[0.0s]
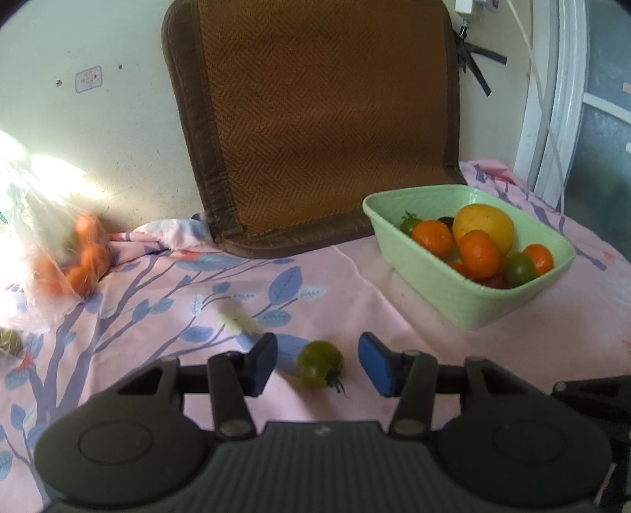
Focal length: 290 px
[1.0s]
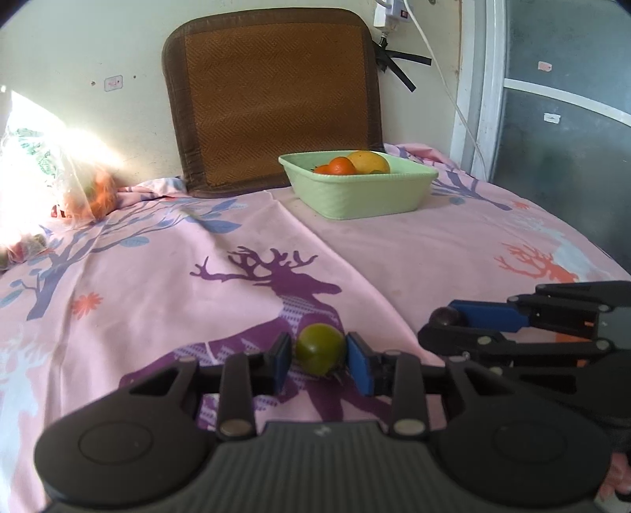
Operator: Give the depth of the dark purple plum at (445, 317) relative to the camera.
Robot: 6.5 inches or so.
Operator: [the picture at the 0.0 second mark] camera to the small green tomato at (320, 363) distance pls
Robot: Roughly 6.2 inches from the viewpoint.
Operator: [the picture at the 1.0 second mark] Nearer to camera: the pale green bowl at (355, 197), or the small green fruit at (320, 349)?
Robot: Going with the small green fruit.
